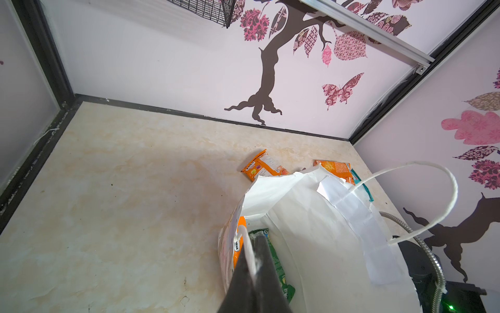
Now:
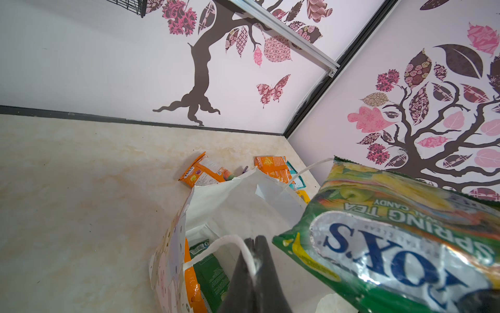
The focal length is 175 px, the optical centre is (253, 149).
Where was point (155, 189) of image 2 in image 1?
[222, 176]
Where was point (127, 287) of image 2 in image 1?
[197, 252]
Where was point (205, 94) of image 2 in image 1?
[270, 95]
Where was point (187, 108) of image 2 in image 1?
[252, 108]
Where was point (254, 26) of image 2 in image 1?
[325, 25]
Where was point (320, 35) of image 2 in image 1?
[408, 25]
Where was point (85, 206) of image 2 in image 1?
[173, 181]
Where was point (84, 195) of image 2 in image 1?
[173, 172]
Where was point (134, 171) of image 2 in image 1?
[207, 159]
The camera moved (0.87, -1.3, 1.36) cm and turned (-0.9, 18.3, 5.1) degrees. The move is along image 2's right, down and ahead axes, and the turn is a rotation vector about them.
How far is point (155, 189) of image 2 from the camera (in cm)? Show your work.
In image 1: (222, 176)
Lens distortion: small
Corrected for the turn = (222, 176) rotated by (0.9, -18.3, -5.1) degrees = (162, 182)
Parallax in x = 162 - 155 = 7 px, too small to triangulate
Estimated depth ≈ 44.5 cm
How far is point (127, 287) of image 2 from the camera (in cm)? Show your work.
In image 1: (197, 252)
Lens distortion: small, but non-square pixels can throw off triangulation
Estimated depth ≈ 30.8 cm
